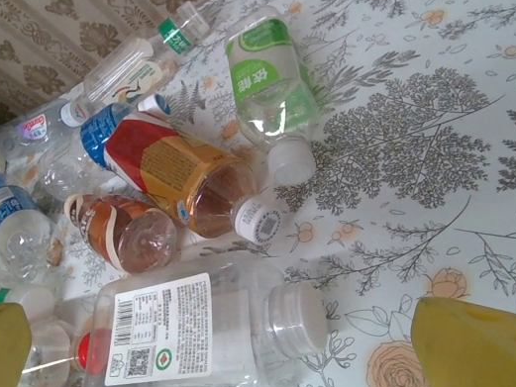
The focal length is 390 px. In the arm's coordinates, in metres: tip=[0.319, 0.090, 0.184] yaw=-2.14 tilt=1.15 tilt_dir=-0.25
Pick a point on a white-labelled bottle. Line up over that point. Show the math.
White-labelled bottle: at (183, 329)
Where the gripper would land: (397, 380)
Gap right in the image ≈ -0.106 m
Gap up in the image ≈ 0.033 m
Image right, in the arm's axes = (cos(yaw), sin(yaw)) = (cos(-2.14), sin(-2.14)) = (-0.539, -0.842)
Image up, in the arm's axes = (-sin(yaw), cos(yaw)) = (0.842, -0.539)
Move = gap right * image right + gap up * image up = -0.106 * (-0.539, -0.842) + 0.033 * (0.842, -0.539) = (0.085, 0.071) m
Target = tip + move = (0.319, 0.090) + (0.085, 0.071) = (0.404, 0.161) m
Distance to move = sqrt(0.085^2 + 0.071^2) = 0.111 m
Lined up before the move (within 0.02 m)? 0.111 >= 0.02, so no
